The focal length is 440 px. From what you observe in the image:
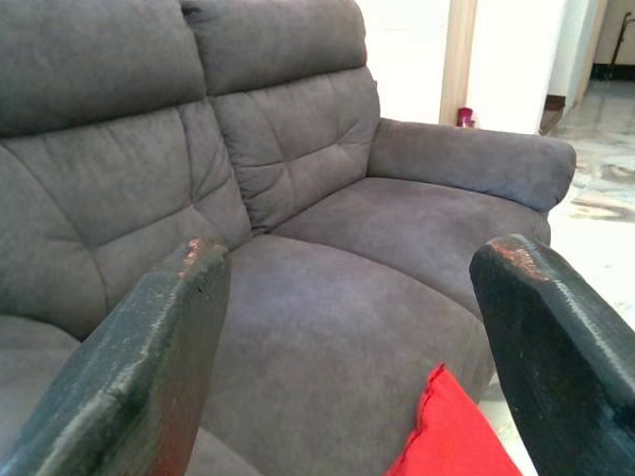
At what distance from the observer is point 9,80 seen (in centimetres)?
58.8

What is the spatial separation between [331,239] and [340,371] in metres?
0.386

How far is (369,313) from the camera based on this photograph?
0.673 meters

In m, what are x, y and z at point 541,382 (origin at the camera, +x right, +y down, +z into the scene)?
(0.038, 0.024, 0.072)

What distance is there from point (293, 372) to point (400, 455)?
0.164 meters

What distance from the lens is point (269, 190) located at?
0.992 m

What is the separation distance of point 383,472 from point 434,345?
0.218m

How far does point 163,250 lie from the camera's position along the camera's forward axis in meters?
0.766

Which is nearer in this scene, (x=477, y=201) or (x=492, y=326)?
(x=492, y=326)

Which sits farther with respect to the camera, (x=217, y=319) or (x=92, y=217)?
(x=92, y=217)

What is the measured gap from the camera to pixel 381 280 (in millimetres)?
762

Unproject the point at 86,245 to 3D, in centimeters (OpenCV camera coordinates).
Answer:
(-35.8, 1.1, 66.8)

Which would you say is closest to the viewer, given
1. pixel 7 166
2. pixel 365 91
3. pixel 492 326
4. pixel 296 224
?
pixel 492 326

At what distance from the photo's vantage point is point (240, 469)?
38.9 cm

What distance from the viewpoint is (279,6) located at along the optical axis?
1015 millimetres

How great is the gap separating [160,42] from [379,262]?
579mm

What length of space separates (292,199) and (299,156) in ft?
0.388

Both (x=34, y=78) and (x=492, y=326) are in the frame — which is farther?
(x=34, y=78)

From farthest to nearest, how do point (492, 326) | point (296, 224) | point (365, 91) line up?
1. point (365, 91)
2. point (296, 224)
3. point (492, 326)

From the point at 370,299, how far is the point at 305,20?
0.750 m

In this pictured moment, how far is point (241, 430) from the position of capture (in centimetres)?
50.2

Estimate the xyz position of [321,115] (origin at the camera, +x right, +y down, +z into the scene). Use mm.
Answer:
(9, -326, 1134)

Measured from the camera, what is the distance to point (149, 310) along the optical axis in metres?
0.067
